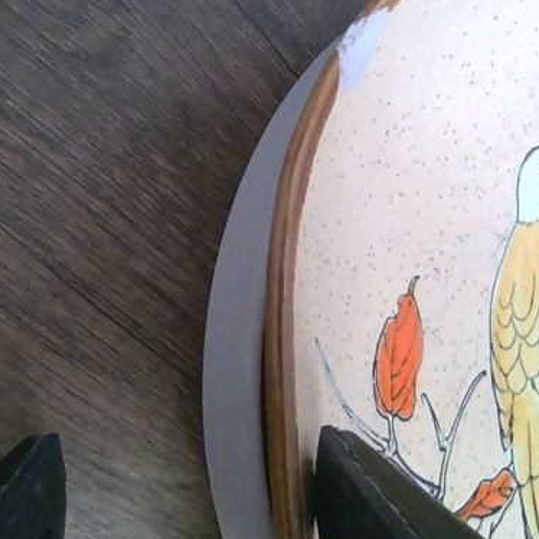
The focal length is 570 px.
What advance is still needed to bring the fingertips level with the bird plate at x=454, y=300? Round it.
Roughly 0.03 meters.
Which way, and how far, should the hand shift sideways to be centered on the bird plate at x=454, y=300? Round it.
Right by 0.06 meters.
